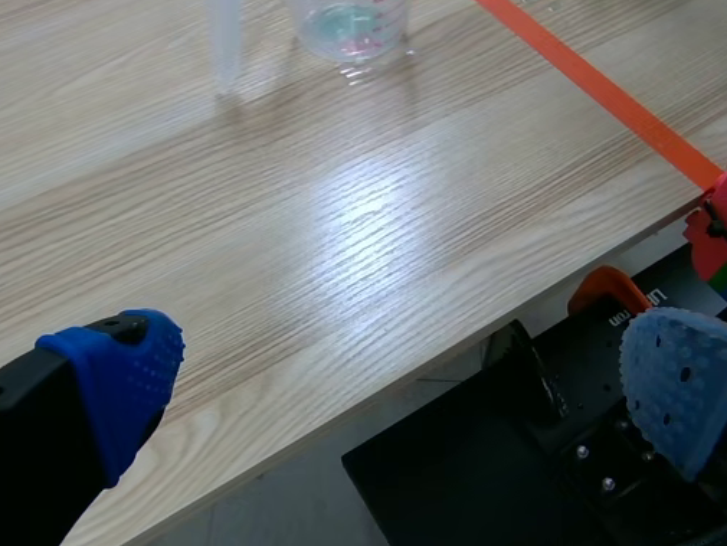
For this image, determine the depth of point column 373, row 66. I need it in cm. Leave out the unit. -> 36.9
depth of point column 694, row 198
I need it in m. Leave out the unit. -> 0.309
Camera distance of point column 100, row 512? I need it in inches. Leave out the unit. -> 9.0
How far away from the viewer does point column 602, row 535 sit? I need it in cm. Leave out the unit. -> 41.9
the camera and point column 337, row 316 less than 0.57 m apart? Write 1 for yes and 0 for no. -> 1
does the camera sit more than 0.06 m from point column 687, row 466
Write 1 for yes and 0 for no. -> 1
